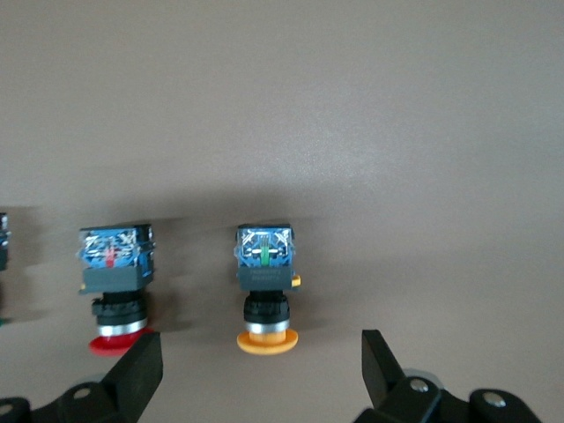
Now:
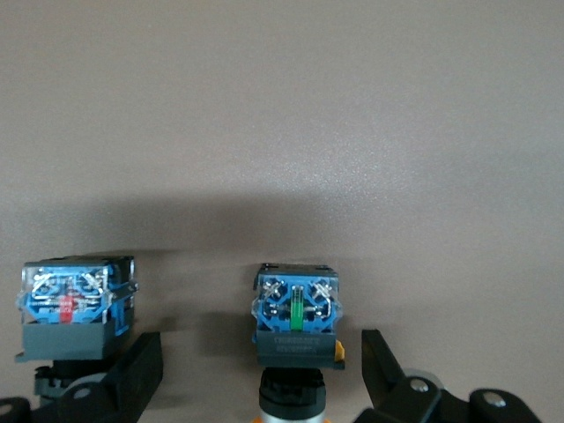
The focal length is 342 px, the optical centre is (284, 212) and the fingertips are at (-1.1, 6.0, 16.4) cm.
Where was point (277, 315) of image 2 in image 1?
[252, 256]
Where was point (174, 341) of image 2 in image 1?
[183, 282]
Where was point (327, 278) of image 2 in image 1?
[284, 229]
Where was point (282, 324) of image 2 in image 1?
[255, 262]
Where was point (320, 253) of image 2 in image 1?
[283, 215]
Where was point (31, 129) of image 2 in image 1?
[71, 136]
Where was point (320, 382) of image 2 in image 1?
[283, 299]
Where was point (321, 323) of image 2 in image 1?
[281, 260]
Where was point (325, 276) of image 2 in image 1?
[283, 227]
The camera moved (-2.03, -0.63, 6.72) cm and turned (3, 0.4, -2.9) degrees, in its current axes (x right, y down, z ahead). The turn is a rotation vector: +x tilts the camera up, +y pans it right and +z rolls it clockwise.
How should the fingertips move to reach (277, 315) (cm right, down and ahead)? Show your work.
Match in image 1: (252, 256)
Lens distortion: small
Without the rotation = (252, 256) rotated by (-3, -0.4, 2.9) degrees = (247, 273)
Disparity in y = 273 - 315 = -42 px
Pixels from centre = 273 - 212 = 61 px
Depth = (focal length * move down - pixels from centre * move ahead) / disparity = (342 * (-0.63) - 61 * 6.72) / (-42) = (-215.46 - 409.92) / (-42) = -625.38 / (-42) = 14.9 cm
Right of the camera = (x - centre x) * depth / focal length = (277 - 284) * 14.9 / 342 = -0.3 cm
Down from the camera = (y - centre y) * depth / focal length = (315 - 212) * 14.9 / 342 = 4.5 cm
From the fingertips = (right, down, depth) - fingertips = (-0.3, 4.5, 14.9) - (-1.1, 6.0, 16.4) = (0.8, -1.5, -1.5) cm
Between the fingers? maybe
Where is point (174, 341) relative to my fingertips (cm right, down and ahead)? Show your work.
Match in image 1: (183, 282)
Lens distortion: small
Without the rotation = (183, 282) rotated by (-3, -0.4, 2.9) degrees = (175, 296)
Disparity in y = 296 - 341 = -45 px
Pixels from centre = 296 - 212 = 84 px
Depth = (focal length * move down - pixels from centre * move ahead) / disparity = (342 * (-0.63) - 84 * 6.72) / (-45) = (-215.46 - 564.48) / (-45) = -779.94 / (-45) = 17.3 cm
Right of the camera = (x - centre x) * depth / focal length = (174 - 284) * 17.3 / 342 = -5.6 cm
Down from the camera = (y - centre y) * depth / focal length = (341 - 212) * 17.3 / 342 = 6.5 cm
From the fingertips = (right, down, depth) - fingertips = (-5.6, 6.5, 17.3) - (-1.1, 6.0, 16.4) = (-4.5, 0.5, 0.9) cm
Between the fingers? maybe
